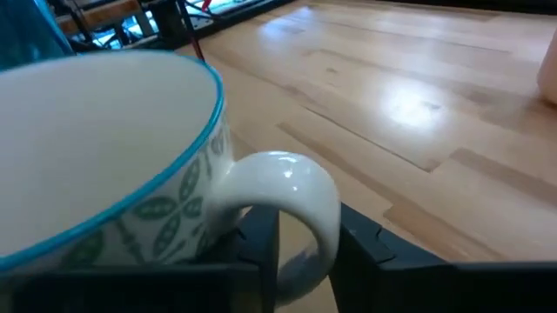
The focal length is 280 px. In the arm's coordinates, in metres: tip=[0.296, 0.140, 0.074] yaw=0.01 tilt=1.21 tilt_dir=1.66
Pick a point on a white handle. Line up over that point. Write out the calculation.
White handle: at (291, 196)
Where the gripper would land: (330, 300)
Offset right in the image ≈ 0.000 m
Offset up in the image ≈ -0.021 m (measured in the arm's xy plane; from this camera angle, the point appears above the landing spot)
Image right, in the arm's axes = (cos(yaw), sin(yaw)) = (cos(0.01), sin(0.01)) = (1.000, 0.010)
Image up, in the arm's axes = (-sin(yaw), cos(yaw)) = (-0.010, 1.000)
Move = offset right * image right + offset up * image up = 0.000 * (1.000, 0.010) + (-0.021) * (-0.010, 1.000) = (0.000, -0.021) m
Goal = tip + move = (0.296, 0.140) + (0.000, -0.021) = (0.296, 0.119) m
Length of the move = sqrt(0.000^2 + (-0.021)^2) = 0.021 m
Already lined up (within 0.02 m)? 0.021 >= 0.02, so no
